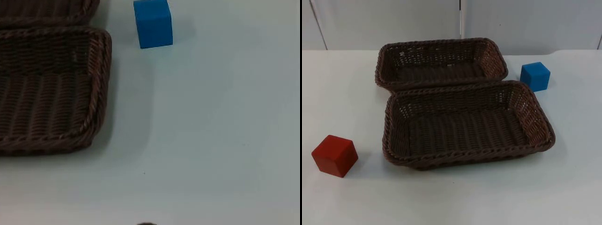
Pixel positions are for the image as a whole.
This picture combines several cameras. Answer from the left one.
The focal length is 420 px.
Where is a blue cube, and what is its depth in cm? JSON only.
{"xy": [153, 22], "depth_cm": 58.4}
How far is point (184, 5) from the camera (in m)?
0.687
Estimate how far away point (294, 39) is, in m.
0.617
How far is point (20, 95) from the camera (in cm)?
54.5
